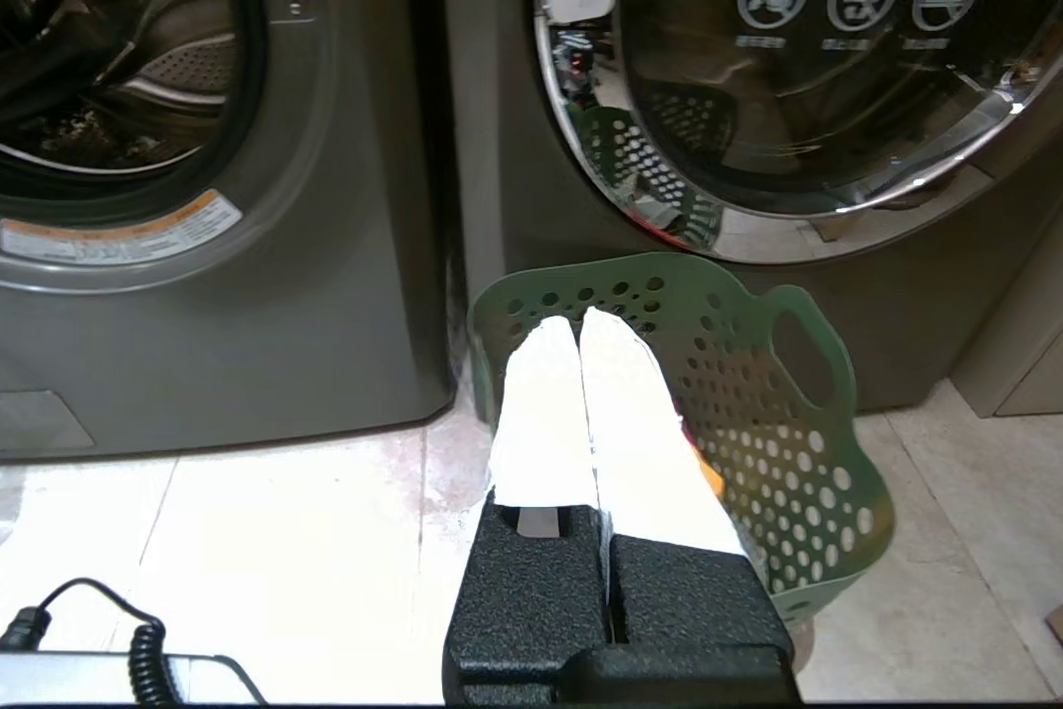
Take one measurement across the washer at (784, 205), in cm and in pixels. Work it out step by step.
Physical size ≈ 62.5 cm
Opposite edges: (463, 205), (1054, 205)
Apparent size = 1054 − 463 = 591 px
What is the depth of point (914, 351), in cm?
80.9
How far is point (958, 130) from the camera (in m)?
0.593
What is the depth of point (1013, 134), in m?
0.592
